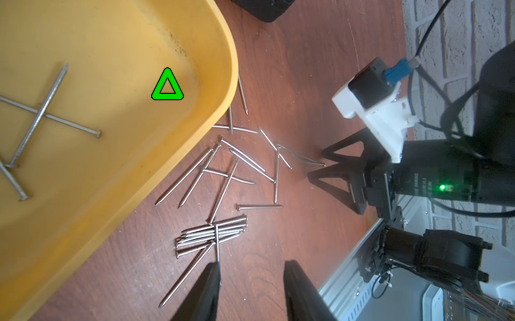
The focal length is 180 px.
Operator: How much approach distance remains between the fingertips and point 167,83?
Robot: 0.121 m
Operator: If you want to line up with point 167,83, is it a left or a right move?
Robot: left
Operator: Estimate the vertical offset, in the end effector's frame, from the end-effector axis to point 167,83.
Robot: up: 0.076 m
